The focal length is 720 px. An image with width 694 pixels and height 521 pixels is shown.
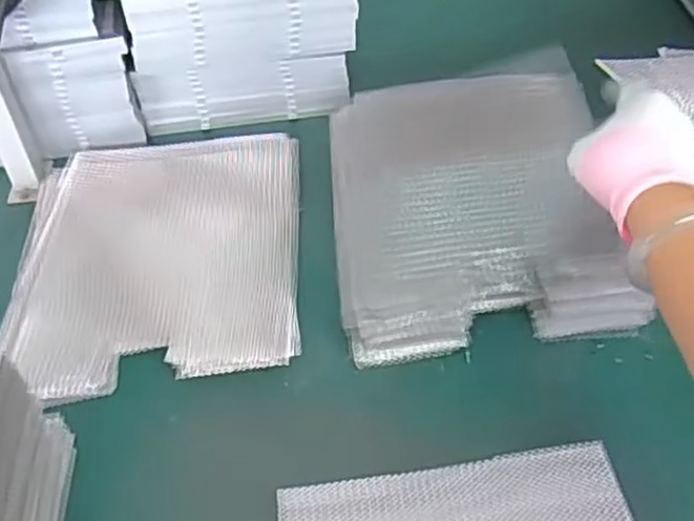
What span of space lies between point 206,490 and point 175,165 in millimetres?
377

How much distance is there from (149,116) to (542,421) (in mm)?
576

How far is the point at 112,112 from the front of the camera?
83.0 centimetres

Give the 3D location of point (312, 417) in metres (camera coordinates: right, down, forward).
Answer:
(-0.028, 0.127, 0.589)

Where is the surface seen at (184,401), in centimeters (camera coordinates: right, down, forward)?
(-13.6, 11.8, 60.5)

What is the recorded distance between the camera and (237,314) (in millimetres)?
645

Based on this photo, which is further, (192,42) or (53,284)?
(192,42)

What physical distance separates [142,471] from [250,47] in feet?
1.608

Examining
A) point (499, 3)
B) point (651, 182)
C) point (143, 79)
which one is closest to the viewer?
point (651, 182)

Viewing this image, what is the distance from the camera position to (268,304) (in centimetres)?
65.6

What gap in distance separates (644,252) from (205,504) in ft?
1.165

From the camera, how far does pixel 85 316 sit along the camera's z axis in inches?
25.78

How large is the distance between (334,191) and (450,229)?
6.38 inches

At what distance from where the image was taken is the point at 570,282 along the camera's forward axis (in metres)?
0.602

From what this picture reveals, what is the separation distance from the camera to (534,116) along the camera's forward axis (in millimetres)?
752

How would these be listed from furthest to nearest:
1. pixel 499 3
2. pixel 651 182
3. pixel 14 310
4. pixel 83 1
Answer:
pixel 499 3
pixel 83 1
pixel 14 310
pixel 651 182

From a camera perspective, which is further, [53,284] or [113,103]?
[113,103]

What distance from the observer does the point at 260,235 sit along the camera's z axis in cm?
71.8

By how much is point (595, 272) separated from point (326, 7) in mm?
429

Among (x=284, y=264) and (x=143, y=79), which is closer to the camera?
(x=284, y=264)

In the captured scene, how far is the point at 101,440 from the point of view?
1.913ft

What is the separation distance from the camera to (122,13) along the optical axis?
781mm

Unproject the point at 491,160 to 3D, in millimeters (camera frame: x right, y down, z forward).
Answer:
(144, -100, 719)
